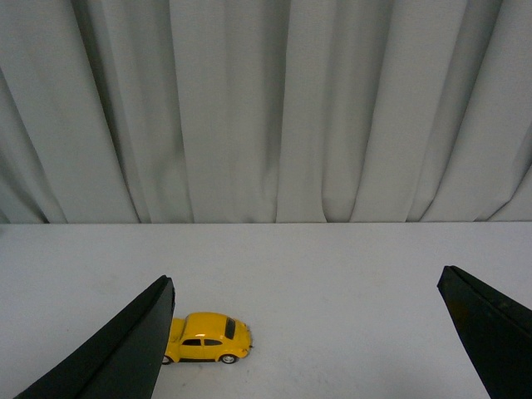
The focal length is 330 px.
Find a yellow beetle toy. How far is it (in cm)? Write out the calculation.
Pixel: (208, 334)
Edge pixels: (206, 312), (207, 360)
Size in the image = √((207 − 206)² + (360 − 312)²) = 48 px
True size ≈ 4.9 cm
Distance from the camera = focal length × true size ÷ size in the image = 330 × 4.9 ÷ 48 = 33.7 cm
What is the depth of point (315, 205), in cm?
55.7
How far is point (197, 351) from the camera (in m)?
0.35
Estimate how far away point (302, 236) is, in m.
0.56
